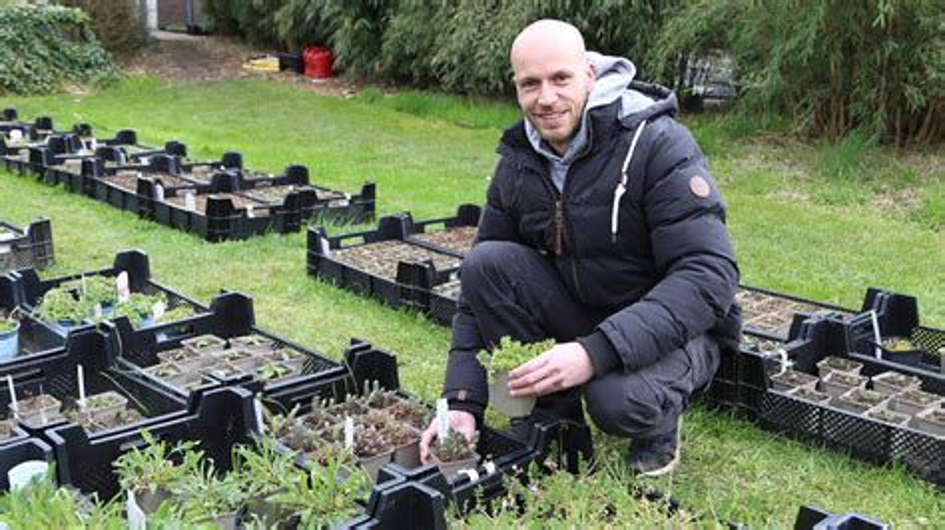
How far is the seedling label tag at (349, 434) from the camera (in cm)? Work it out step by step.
Edge pixels: (349, 416), (348, 448)
Real size ~ 9.6 cm
Apparent size = sqrt((349 - 348)**2 + (448 - 416)**2) = 32 px
Focal length ~ 1020 px
Distance from the camera = focal length * real size / apparent size = 1020 * 9.6 / 32 = 306.0 cm
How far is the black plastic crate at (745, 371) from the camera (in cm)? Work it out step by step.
Edge pixels: (759, 336), (728, 410)
Real size ~ 28.6 cm
Apparent size = sqrt((759 - 728)**2 + (410 - 336)**2) = 80 px
Distance from the camera = focal length * real size / apparent size = 1020 * 28.6 / 80 = 364.6 cm
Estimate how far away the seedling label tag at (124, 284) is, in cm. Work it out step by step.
Edge pixels: (121, 271), (124, 301)
Real size ~ 12.9 cm
Apparent size = sqrt((124 - 121)**2 + (301 - 271)**2) = 30 px
Distance from the camera = focal length * real size / apparent size = 1020 * 12.9 / 30 = 438.6 cm
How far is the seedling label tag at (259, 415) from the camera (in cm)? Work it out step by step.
Edge pixels: (257, 397), (261, 434)
Real size ~ 11.2 cm
Apparent size = sqrt((261 - 257)**2 + (434 - 397)**2) = 37 px
Distance from the camera = focal length * real size / apparent size = 1020 * 11.2 / 37 = 308.8 cm
